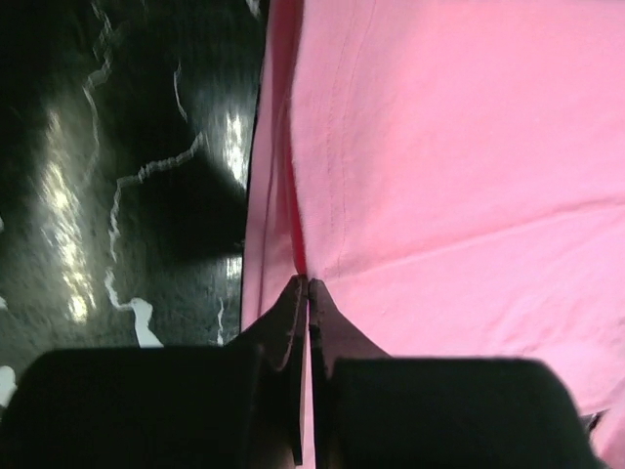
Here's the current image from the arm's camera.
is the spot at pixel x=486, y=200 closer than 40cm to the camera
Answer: Yes
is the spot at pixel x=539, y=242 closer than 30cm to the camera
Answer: Yes
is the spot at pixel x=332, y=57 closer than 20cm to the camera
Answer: Yes
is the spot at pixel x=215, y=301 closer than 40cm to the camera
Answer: Yes
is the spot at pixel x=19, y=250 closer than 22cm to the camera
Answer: Yes
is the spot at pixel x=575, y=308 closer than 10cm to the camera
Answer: No
